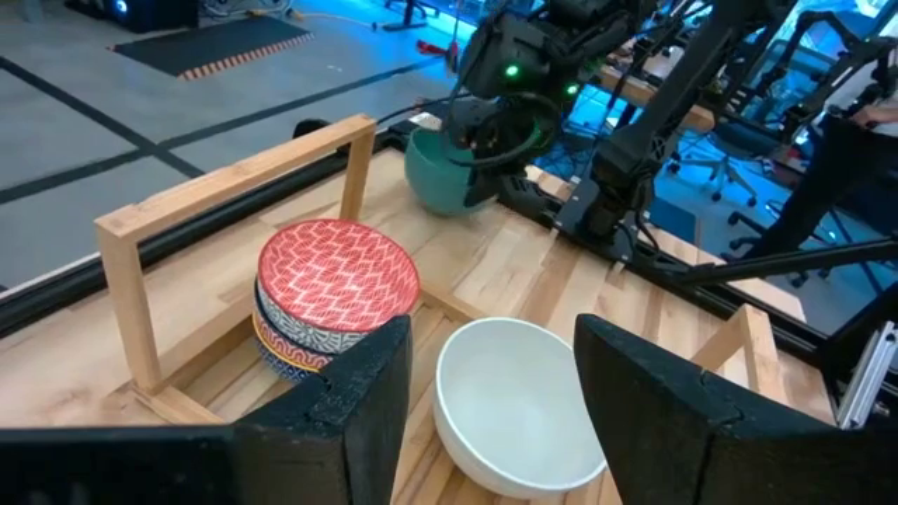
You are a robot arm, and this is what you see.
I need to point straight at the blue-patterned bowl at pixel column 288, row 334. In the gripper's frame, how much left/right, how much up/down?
Left 12.6 centimeters; down 10.4 centimeters.
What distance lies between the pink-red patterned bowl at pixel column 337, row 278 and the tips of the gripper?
Roughly 25.3 centimeters.
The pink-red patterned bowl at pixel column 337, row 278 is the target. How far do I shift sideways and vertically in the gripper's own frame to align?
Left 9.8 centimeters; down 7.7 centimeters.
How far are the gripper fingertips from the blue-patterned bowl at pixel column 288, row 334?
Roughly 24.4 centimeters.
